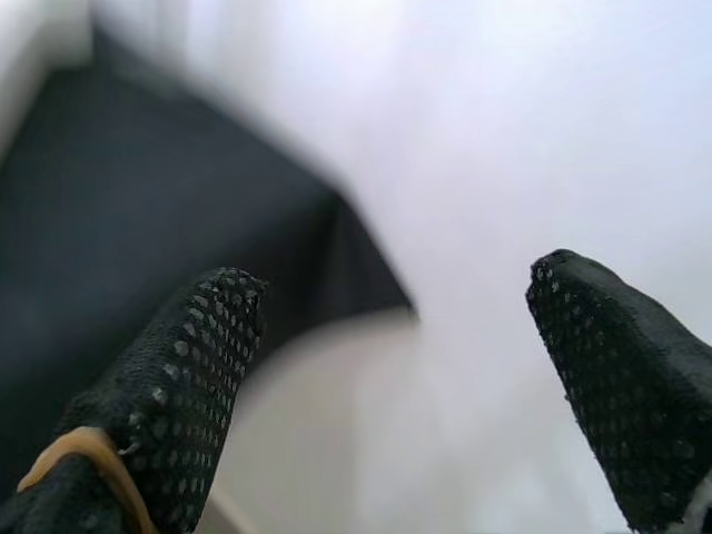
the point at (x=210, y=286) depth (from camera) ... 82 millimetres
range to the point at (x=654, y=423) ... 62 millimetres
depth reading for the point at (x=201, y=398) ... 70 millimetres
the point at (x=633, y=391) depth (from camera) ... 67 millimetres
